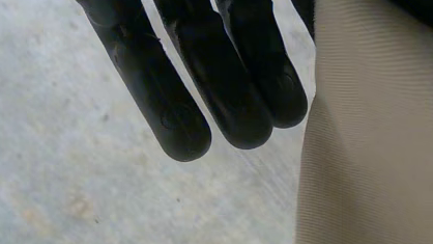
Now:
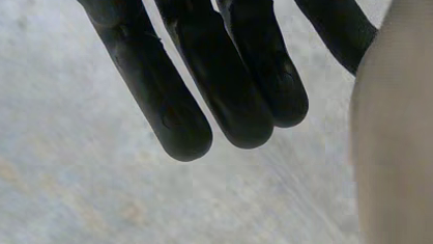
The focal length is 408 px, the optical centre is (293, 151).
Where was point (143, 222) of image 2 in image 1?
[93, 219]
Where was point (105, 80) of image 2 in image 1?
[50, 56]
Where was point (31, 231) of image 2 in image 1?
out of view
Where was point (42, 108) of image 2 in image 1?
out of view
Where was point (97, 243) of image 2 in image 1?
[38, 243]
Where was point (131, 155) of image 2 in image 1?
[79, 141]
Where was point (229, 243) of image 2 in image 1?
[194, 243]
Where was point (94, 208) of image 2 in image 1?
[35, 202]
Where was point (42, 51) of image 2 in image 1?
out of view
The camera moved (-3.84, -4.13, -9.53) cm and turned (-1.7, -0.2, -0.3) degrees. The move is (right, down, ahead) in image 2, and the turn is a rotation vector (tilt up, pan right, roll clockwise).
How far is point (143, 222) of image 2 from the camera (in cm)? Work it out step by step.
Match in image 1: (93, 219)
Lens distortion: small
Without the rotation = (93, 219) rotated by (1.7, 0.2, 0.3) degrees = (95, 205)
Shift in x = 95 - 143 = -48 px
Pixels from centre = 95 - 293 = -198 px
Depth = (focal length * move right - pixels from centre * move ahead) / shift = (408 * (-3.84) - (-198) * (-9.53)) / (-48) = (-1566.72 - 1886.94) / (-48) = -3453.66 / (-48) = 72.0 cm
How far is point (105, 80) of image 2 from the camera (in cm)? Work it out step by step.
Match in image 1: (50, 56)
Lens distortion: small
Without the rotation = (50, 56) rotated by (1.7, 0.2, 0.3) degrees = (51, 42)
Shift in x = 51 - 105 = -54 px
Pixels from centre = 51 - 293 = -242 px
Depth = (focal length * move right - pixels from centre * move ahead) / shift = (408 * (-3.84) - (-242) * (-9.53)) / (-54) = (-1566.72 - 2306.26) / (-54) = -3872.98 / (-54) = 71.7 cm
